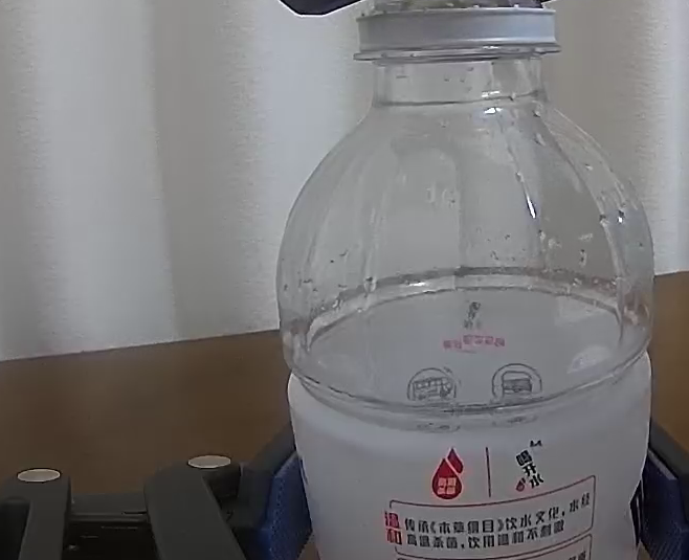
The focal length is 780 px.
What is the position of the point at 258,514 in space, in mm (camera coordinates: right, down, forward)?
(-12, 32, 104)

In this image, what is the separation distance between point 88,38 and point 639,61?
369 millimetres

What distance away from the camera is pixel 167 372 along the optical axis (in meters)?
0.428

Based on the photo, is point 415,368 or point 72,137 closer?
point 415,368

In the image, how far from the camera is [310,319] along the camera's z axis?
0.102m

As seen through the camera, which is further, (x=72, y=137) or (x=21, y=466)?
(x=72, y=137)

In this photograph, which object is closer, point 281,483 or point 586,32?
point 281,483

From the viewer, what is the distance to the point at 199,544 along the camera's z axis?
8.5 centimetres

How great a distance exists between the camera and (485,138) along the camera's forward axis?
0.096 metres

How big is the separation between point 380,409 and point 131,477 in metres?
0.252

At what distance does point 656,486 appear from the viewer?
10.2 centimetres

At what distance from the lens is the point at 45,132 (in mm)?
440

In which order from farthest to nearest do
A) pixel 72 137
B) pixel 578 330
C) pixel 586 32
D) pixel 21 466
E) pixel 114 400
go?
1. pixel 586 32
2. pixel 72 137
3. pixel 114 400
4. pixel 21 466
5. pixel 578 330

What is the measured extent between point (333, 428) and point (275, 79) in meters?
0.396

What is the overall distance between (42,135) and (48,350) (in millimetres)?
137

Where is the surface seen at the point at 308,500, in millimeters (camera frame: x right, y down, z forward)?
(-6, 33, 113)

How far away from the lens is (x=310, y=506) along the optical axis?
0.113 meters

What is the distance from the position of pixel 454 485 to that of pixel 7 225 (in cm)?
43.8

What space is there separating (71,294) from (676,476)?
435 mm

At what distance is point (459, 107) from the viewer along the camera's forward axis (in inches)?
3.81

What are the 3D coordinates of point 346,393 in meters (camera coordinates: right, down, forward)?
(0.000, 0.014, 0.099)

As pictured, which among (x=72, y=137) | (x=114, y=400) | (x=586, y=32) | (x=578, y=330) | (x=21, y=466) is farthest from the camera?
(x=586, y=32)

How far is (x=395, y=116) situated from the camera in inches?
3.94
